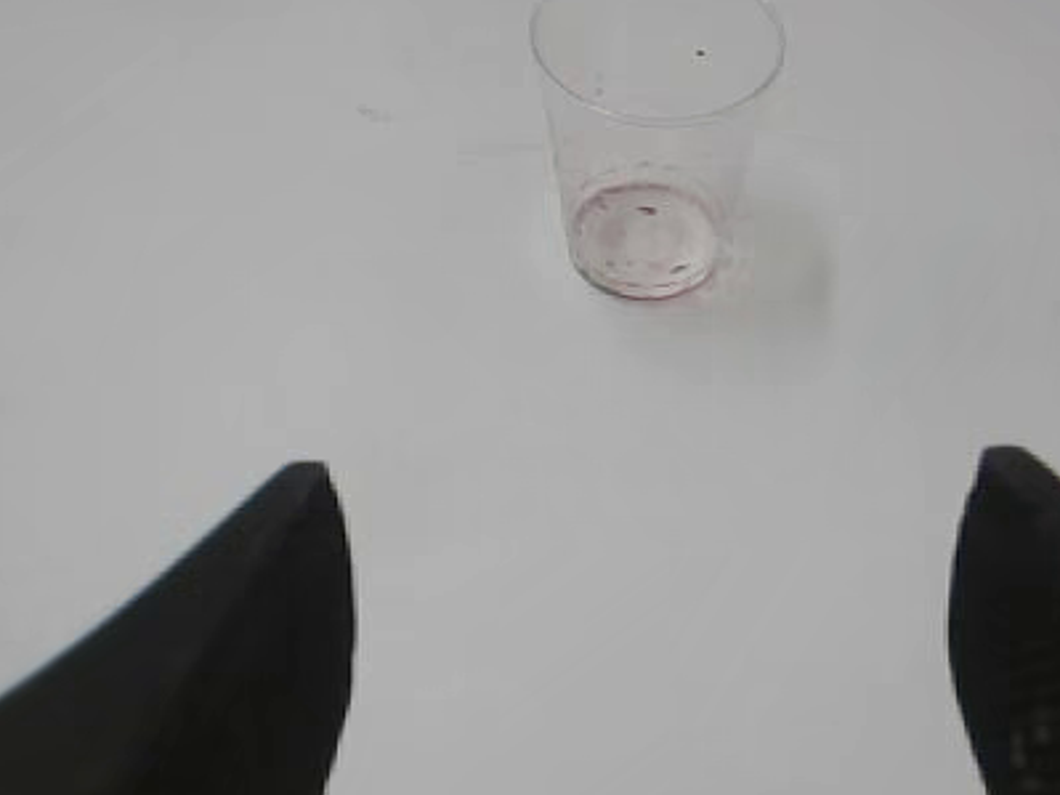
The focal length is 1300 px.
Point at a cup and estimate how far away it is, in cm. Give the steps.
Location: (660, 51)
Edges: (555, 143), (764, 106)
Apparent size = √((764 - 555)² + (143 - 106)²) = 212 px
Actual size ≈ 6.2 cm
Depth = focal length · actual size / apparent size = 1300 · 6.2 / 212 = 38.0 cm
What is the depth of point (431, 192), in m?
0.438
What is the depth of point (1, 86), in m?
0.458
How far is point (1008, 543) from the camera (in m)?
0.107
